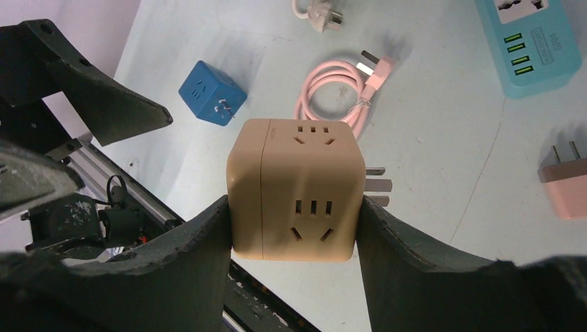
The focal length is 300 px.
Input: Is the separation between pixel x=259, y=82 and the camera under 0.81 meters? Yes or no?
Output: Yes.
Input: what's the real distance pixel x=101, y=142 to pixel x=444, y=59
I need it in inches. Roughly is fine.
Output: 13 inches.
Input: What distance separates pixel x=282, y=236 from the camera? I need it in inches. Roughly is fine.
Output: 5 inches.
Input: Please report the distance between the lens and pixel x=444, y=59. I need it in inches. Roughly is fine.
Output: 12 inches.
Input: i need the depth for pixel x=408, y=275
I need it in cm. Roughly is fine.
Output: 8 centimeters.
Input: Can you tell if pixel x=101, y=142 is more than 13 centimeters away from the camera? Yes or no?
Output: Yes.
